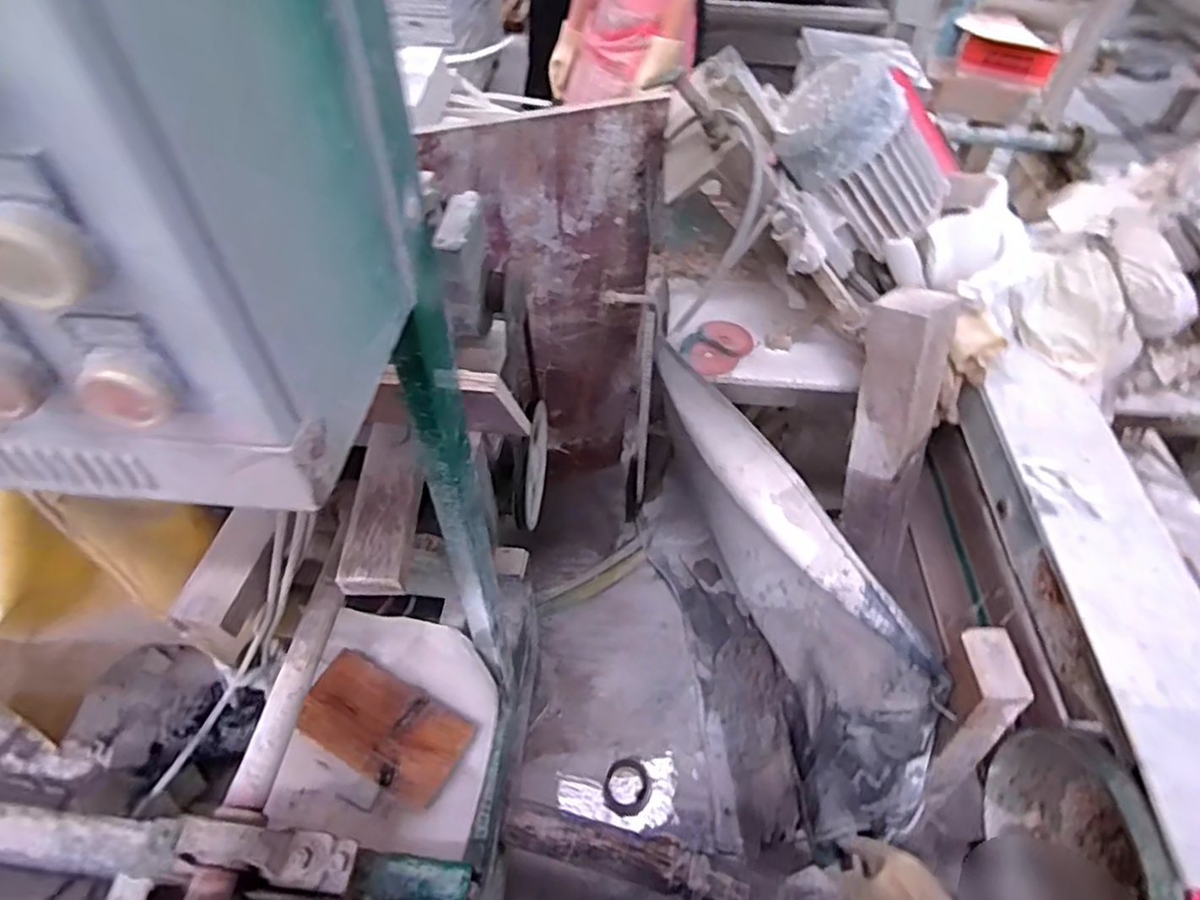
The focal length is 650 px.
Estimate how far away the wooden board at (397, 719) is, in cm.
91.7
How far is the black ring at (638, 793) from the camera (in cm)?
125.6
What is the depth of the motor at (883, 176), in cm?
85.4
